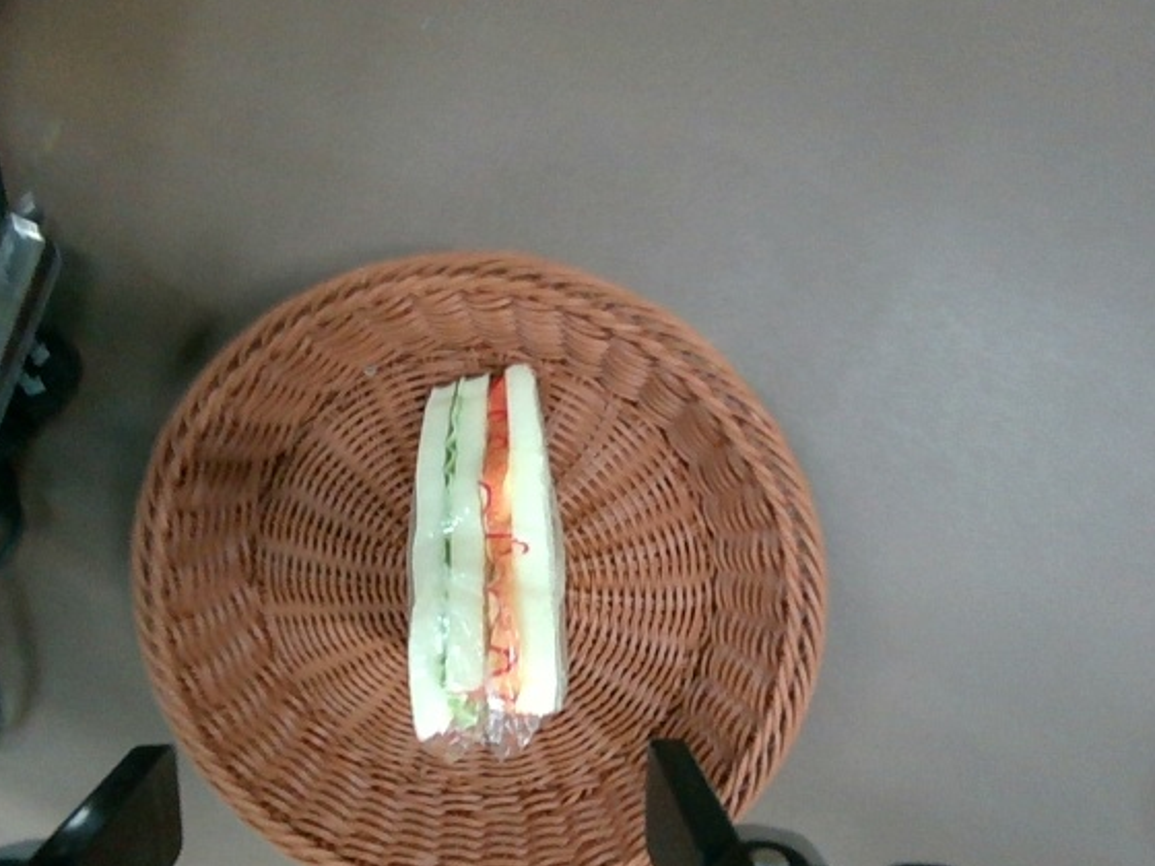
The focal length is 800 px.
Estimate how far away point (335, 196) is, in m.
0.355
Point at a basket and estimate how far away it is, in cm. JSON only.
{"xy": [250, 586], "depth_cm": 38.3}
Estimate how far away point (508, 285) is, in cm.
30.1
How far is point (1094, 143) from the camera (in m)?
0.324
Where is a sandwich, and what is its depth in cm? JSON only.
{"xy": [489, 563], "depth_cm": 27.7}
